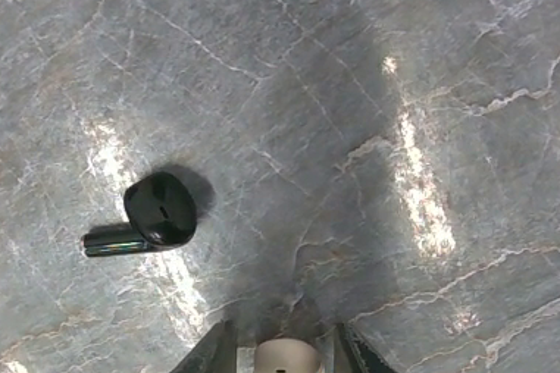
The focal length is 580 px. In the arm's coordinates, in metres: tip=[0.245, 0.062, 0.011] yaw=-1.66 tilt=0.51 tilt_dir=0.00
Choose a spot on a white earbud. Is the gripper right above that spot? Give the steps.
White earbud: at (287, 366)
Where the gripper would land: (285, 338)
Error right in the image: about 0.001 m
Error up in the image: about -0.006 m
Image right, in the arm's axes = (cos(yaw), sin(yaw)) = (cos(-1.66), sin(-1.66)) = (-0.089, -0.996)
Image up, in the arm's axes = (-sin(yaw), cos(yaw)) = (0.996, -0.089)
Move = error right * image right + error up * image up = 0.001 * (-0.089, -0.996) + (-0.006) * (0.996, -0.089) = (-0.006, 0.000) m
New position = tip + move = (0.245, 0.062) + (-0.006, 0.000) = (0.239, 0.062) m
Distance to move = sqrt((-0.006)^2 + 0.000^2) = 0.006 m
Lined up (within 0.02 m)? 0.006 < 0.02, so yes
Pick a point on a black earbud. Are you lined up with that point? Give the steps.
Black earbud: at (159, 204)
Where the gripper would land: (285, 338)
Error right in the image: about -0.027 m
Error up in the image: about 0.038 m
Image right, in the arm's axes = (cos(yaw), sin(yaw)) = (cos(-1.66), sin(-1.66)) = (-0.089, -0.996)
Image up, in the arm's axes = (-sin(yaw), cos(yaw)) = (0.996, -0.089)
Move = error right * image right + error up * image up = -0.027 * (-0.089, -0.996) + 0.038 * (0.996, -0.089) = (0.040, 0.024) m
New position = tip + move = (0.245, 0.062) + (0.040, 0.024) = (0.285, 0.086) m
Distance to move = sqrt(0.040^2 + 0.024^2) = 0.047 m
Lined up (within 0.02 m)? 0.047 >= 0.02, so no
